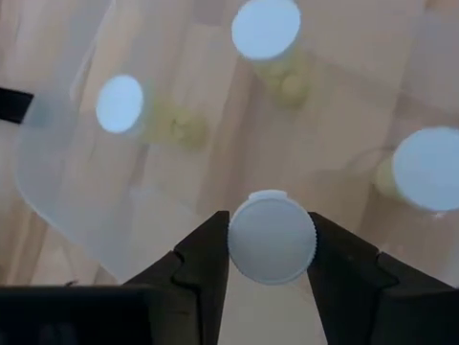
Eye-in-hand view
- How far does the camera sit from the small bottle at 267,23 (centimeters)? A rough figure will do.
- ~12 cm
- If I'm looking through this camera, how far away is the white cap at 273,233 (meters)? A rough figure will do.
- ~0.09 m
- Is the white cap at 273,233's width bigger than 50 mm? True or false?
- false
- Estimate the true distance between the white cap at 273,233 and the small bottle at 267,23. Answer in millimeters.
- ~80 mm
